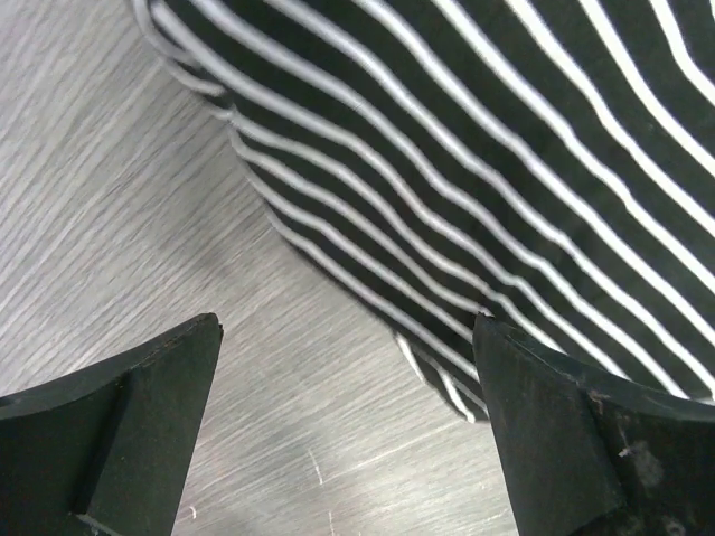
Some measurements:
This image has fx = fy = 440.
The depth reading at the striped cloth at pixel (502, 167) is 125 millimeters.
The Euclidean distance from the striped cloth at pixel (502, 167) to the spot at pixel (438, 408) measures 113 millimeters.
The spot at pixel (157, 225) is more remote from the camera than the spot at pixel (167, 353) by 50 millimeters.
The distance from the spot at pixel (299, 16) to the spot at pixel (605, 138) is 87 millimeters.
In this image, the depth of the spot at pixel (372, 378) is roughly 186 millimeters.
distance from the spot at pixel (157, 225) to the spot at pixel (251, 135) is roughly 53 millimeters
